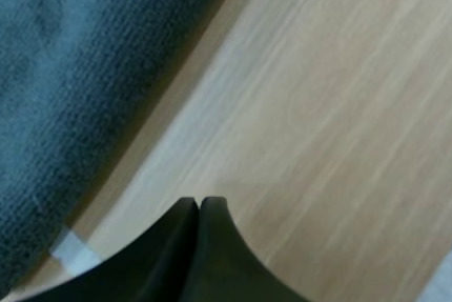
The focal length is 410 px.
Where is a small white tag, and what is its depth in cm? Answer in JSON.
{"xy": [75, 250], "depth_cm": 15.1}
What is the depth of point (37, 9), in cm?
15.2
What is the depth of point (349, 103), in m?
0.135
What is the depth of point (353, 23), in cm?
13.9
